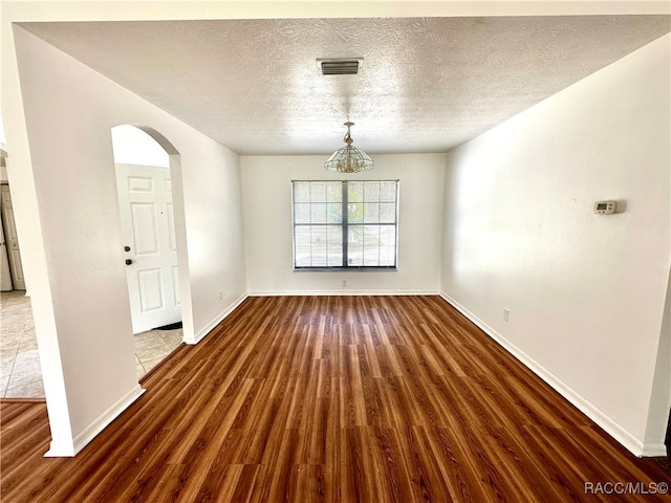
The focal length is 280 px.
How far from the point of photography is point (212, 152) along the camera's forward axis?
3.65 meters

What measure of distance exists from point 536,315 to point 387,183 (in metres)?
3.06

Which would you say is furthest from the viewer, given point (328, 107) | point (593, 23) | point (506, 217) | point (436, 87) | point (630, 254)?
point (506, 217)

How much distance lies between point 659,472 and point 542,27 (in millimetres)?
2454

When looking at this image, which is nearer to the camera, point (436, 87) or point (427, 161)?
point (436, 87)

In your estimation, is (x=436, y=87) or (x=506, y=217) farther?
(x=506, y=217)

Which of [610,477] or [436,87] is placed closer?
[610,477]

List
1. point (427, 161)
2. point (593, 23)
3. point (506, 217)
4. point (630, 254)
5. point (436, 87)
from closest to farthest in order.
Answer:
1. point (593, 23)
2. point (630, 254)
3. point (436, 87)
4. point (506, 217)
5. point (427, 161)

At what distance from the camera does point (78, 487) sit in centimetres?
147

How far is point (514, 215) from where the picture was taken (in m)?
2.84

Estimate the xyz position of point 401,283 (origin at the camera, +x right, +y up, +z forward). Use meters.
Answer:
(1.17, -0.57, 4.99)

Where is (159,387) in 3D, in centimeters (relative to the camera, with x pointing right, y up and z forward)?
(-147, -113, 234)

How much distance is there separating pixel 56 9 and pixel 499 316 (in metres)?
4.10

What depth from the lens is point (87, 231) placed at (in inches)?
70.7

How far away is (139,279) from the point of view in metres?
3.47

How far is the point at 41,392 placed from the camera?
2.32 meters

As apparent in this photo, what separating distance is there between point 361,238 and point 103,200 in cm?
373

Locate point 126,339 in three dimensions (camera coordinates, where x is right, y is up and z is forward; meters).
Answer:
(-1.59, -0.67, 2.13)

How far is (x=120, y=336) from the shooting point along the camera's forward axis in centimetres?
206

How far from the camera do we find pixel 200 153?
3.33 meters

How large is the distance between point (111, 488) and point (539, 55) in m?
3.40

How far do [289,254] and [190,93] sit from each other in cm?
307

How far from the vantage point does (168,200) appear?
3766mm
